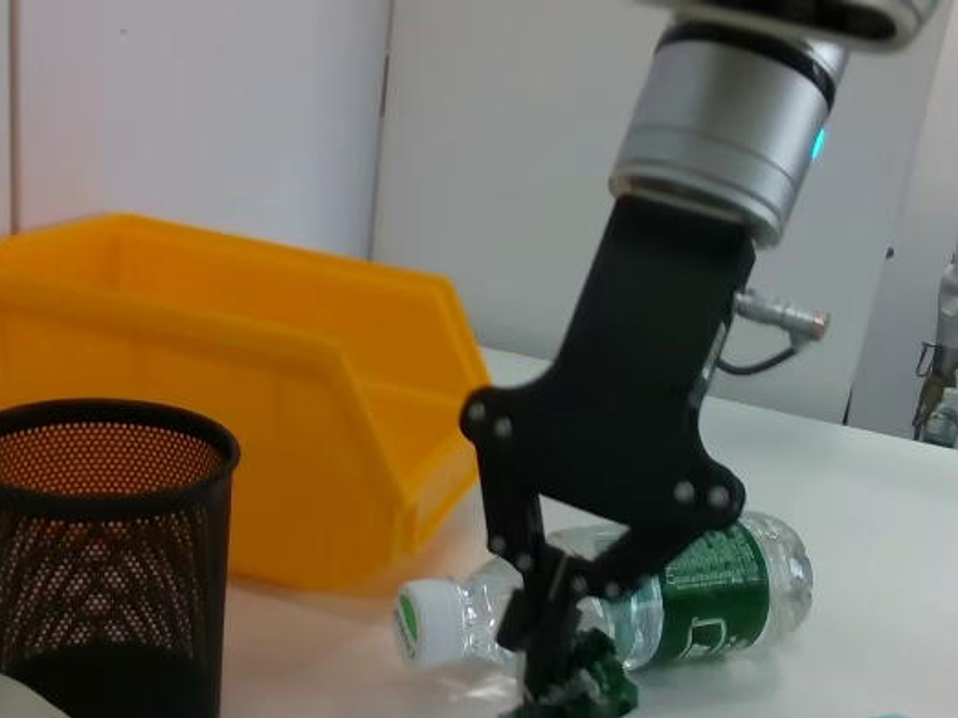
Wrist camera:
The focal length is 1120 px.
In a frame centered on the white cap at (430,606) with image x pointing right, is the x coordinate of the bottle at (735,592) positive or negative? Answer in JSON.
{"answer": "positive"}
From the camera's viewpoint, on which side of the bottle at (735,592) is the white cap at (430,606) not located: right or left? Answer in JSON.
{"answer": "right"}
